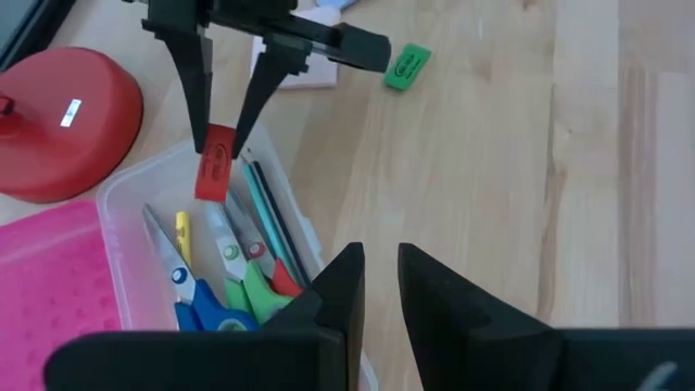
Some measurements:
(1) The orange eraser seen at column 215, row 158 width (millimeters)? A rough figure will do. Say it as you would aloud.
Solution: Twenty millimetres
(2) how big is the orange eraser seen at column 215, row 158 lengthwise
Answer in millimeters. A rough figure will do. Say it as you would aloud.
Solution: Fifty millimetres
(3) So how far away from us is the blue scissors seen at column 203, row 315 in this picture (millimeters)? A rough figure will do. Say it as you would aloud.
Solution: Two hundred thirteen millimetres
